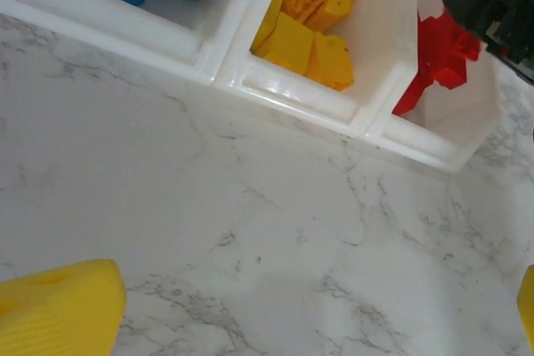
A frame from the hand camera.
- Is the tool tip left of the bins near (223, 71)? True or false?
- False
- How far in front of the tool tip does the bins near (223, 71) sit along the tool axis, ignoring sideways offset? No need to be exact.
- 7 in
